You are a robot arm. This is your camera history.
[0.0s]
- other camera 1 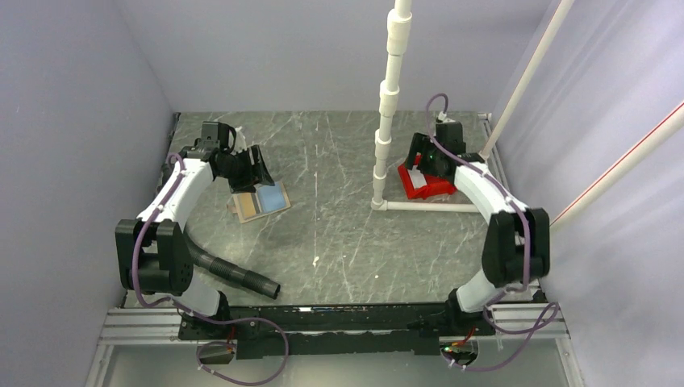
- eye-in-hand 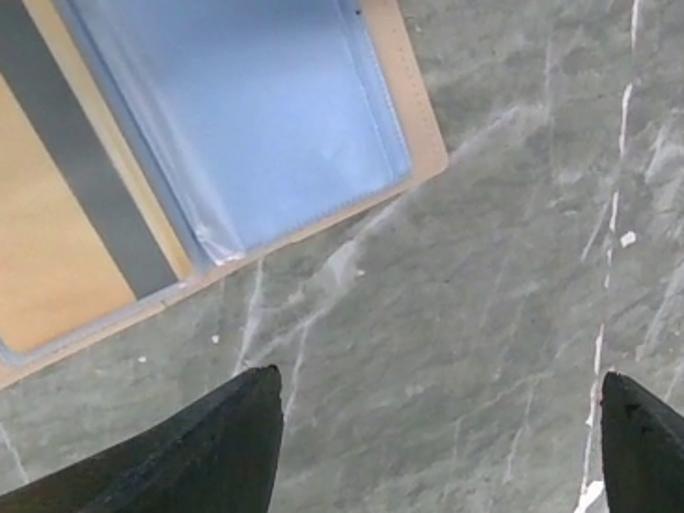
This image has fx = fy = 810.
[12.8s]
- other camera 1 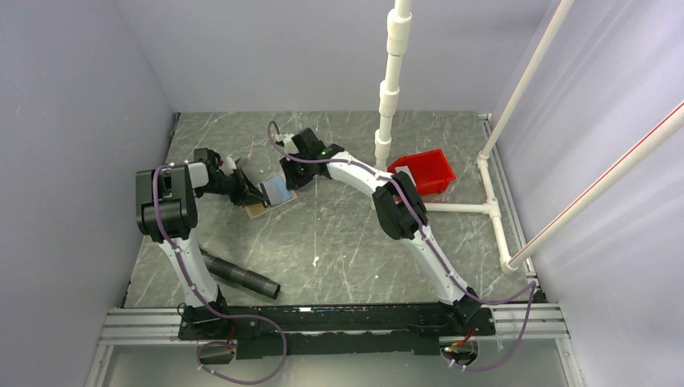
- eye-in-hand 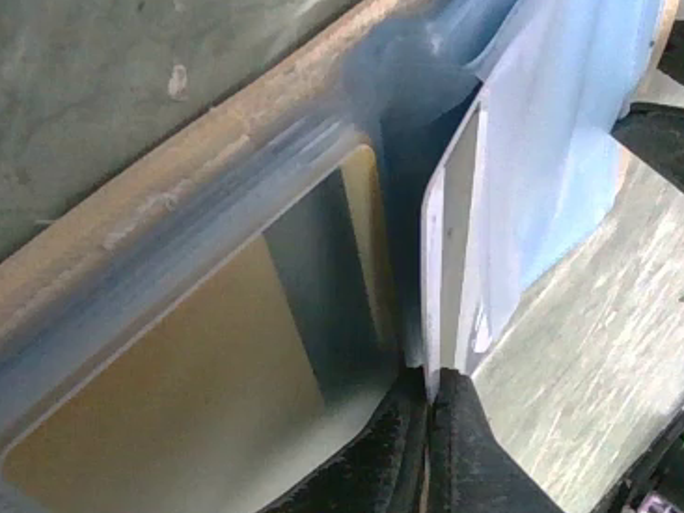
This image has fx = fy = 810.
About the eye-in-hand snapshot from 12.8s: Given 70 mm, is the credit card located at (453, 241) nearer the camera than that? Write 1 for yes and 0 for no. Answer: 0
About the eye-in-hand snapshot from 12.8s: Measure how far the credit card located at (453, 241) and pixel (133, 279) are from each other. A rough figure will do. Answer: 53 mm
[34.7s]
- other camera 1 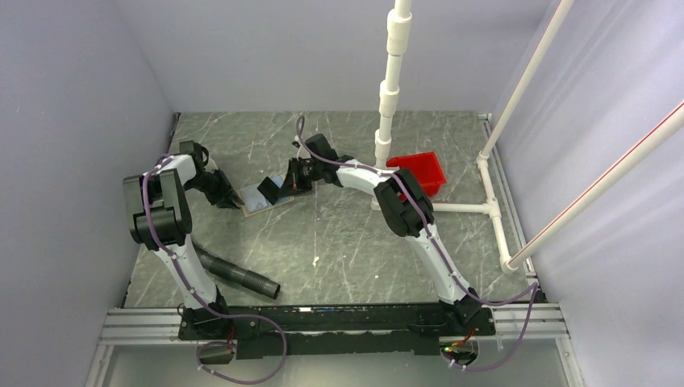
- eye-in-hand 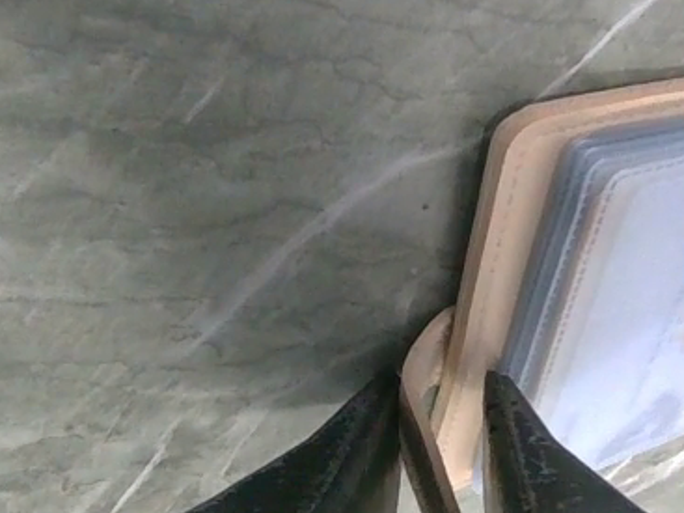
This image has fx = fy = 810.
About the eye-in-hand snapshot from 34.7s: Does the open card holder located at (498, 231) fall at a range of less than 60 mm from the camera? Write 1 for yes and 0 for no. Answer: 0
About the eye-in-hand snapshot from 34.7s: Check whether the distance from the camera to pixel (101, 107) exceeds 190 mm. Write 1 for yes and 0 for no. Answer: 0
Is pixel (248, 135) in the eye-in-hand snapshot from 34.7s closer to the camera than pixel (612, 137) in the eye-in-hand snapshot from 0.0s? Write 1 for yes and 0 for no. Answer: 1
